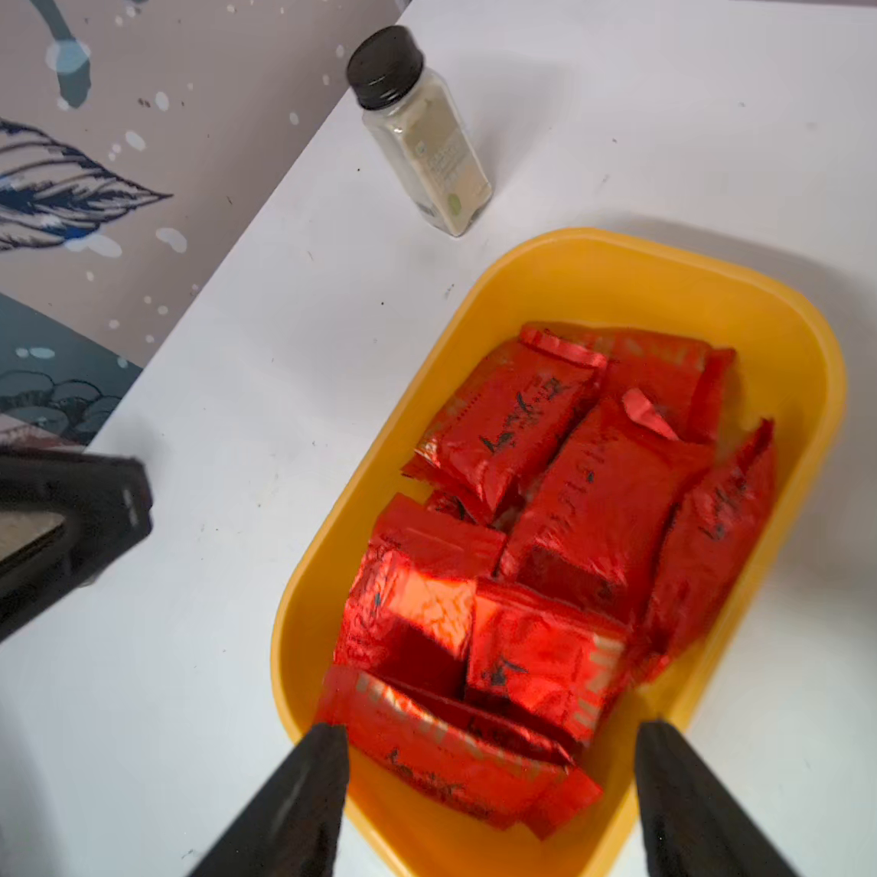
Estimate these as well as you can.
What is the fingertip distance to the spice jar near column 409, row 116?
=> 293mm
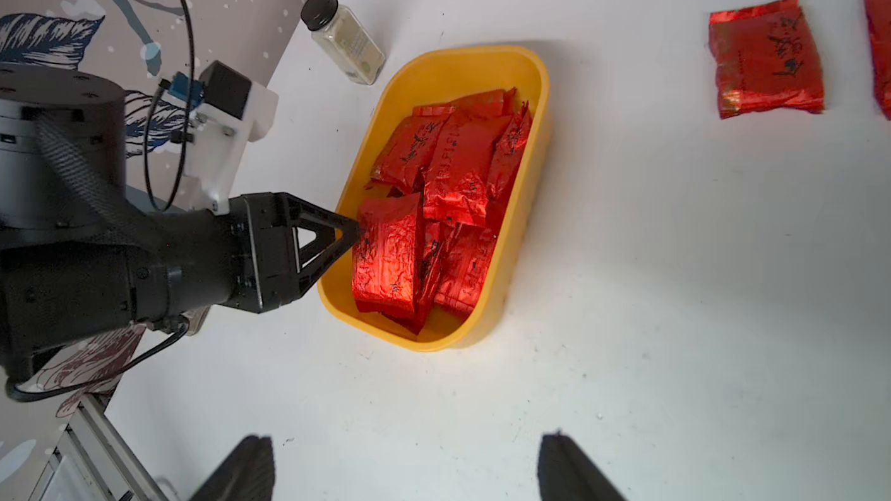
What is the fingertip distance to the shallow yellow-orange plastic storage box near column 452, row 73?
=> 358mm
